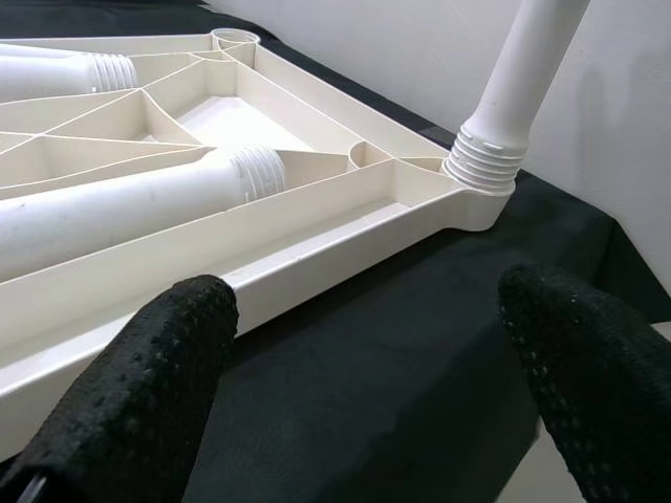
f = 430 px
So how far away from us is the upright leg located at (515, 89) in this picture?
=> 276 millimeters
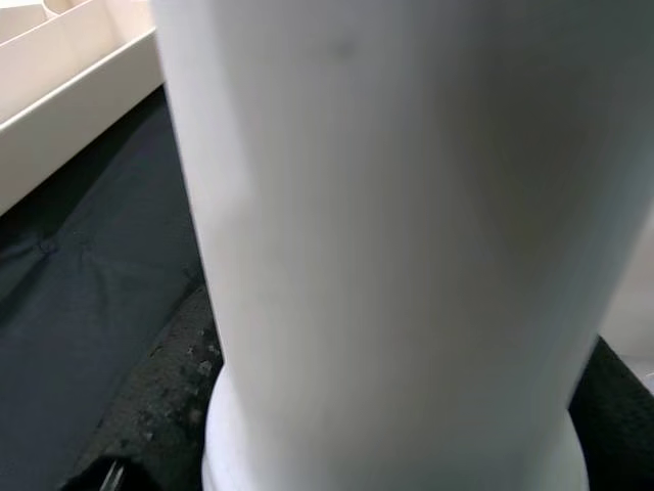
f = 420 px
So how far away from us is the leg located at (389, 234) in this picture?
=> 53 millimeters
